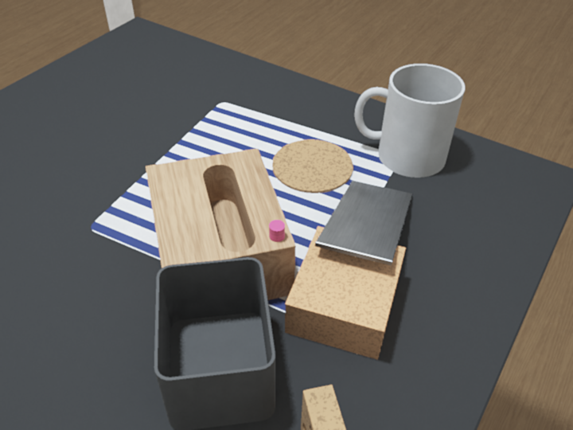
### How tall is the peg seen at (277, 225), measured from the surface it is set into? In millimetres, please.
15 millimetres

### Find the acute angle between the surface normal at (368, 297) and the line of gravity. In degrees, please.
0°

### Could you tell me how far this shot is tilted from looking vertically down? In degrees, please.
46°

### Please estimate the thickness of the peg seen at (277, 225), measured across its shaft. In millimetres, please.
15 millimetres

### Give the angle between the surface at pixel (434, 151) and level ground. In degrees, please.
90°

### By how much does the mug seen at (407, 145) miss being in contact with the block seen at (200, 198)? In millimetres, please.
150 millimetres

